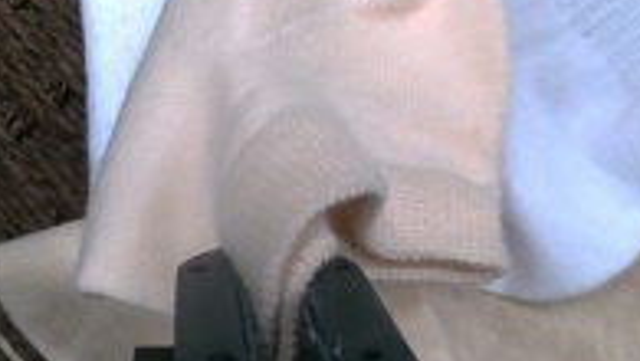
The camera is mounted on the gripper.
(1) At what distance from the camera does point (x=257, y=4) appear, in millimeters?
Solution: approx. 120 mm
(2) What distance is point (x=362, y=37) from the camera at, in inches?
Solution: approx. 5 in
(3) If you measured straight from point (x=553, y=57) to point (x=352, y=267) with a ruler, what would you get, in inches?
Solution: approx. 3 in
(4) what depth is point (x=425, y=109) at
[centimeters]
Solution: approx. 12 cm
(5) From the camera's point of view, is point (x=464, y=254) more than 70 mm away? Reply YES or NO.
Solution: YES
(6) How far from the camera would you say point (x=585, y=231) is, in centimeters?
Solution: approx. 14 cm
